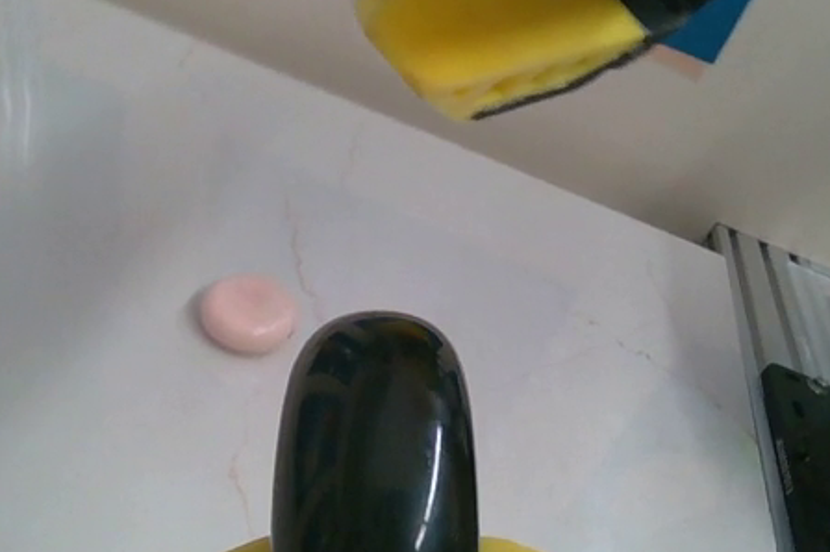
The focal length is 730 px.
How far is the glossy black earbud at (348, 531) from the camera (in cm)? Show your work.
Physical size ≈ 1.9 cm
Edges: (273, 531), (477, 531)
Apparent size = 477 − 273 = 204 px
Depth = focal length × physical size / apparent size = 730 × 1.9 / 204 = 6.8 cm
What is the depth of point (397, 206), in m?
0.530
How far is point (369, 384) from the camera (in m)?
0.069
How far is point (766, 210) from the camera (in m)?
0.656
